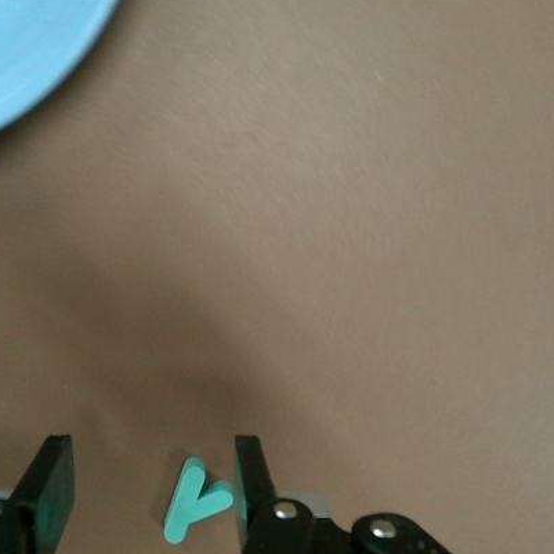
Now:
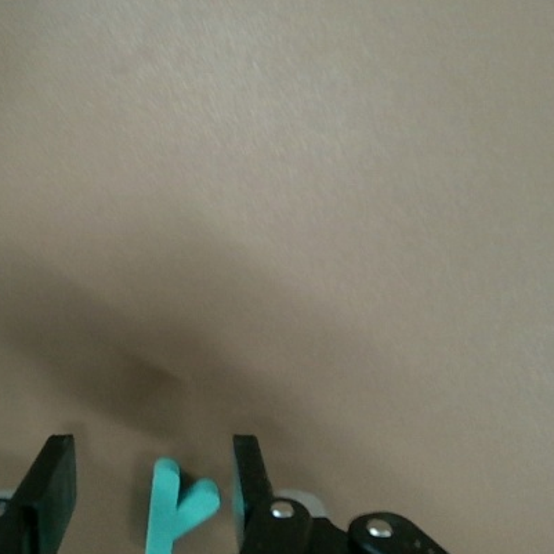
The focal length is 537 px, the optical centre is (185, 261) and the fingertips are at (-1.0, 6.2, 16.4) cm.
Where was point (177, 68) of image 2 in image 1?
[274, 152]
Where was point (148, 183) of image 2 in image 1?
[230, 237]
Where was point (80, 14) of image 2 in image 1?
[207, 93]
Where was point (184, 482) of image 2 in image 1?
[208, 477]
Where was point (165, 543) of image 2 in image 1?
[182, 526]
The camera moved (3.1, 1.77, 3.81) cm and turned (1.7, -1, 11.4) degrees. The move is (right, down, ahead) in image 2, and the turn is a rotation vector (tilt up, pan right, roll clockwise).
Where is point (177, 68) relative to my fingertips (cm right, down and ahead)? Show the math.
Same point in image 1: (274, 152)
Lens distortion: small
Without the rotation = (274, 152) rotated by (-1.7, 1, -11.4) degrees = (261, 152)
Parallax in x = 261 - 177 = 84 px
Pixels from centre = 261 - 185 = 76 px
Depth = (focal length × move right - pixels from centre × move ahead) / parallax = (537 × 3.1 - 76 × 3.81) / 84 = (1664.7 - 289.56) / 84 = 1375.14 / 84 = 16.4 cm
Right of the camera = (x - centre x) × depth / focal length = (177 - 185) × 16.4 / 537 = -0.2 cm
Down from the camera = (y - centre y) × depth / focal length = (68 - 261) × 16.4 / 537 = -5.9 cm
From the fingertips = (right, down, depth) - fingertips = (-0.2, -5.9, 16.4) - (-1.0, 6.2, 16.4) = (0.8, -12.1, 0.0) cm
Between the fingers? no
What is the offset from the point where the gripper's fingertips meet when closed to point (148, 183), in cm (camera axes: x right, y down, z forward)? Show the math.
Same point in image 1: (230, 237)
Lens distortion: small
Without the rotation = (230, 237) rotated by (-1.7, 1, -11.4) degrees = (235, 243)
Parallax in x = 235 - 148 = 87 px
Pixels from centre = 235 - 185 = 50 px
Depth = (focal length × move right - pixels from centre × move ahead) / parallax = (537 × 3.1 - 50 × 3.81) / 87 = (1664.7 - 190.5) / 87 = 1474.2 / 87 = 16.9 cm
Right of the camera = (x - centre x) × depth / focal length = (148 - 185) × 16.9 / 537 = -1.2 cm
Down from the camera = (y - centre y) × depth / focal length = (183 - 261) × 16.9 / 537 = -2.5 cm
From the fingertips = (right, down, depth) - fingertips = (-1.2, -2.5, 16.9) - (-1.0, 6.2, 16.4) = (-0.2, -8.7, 0.5) cm
Between the fingers? no
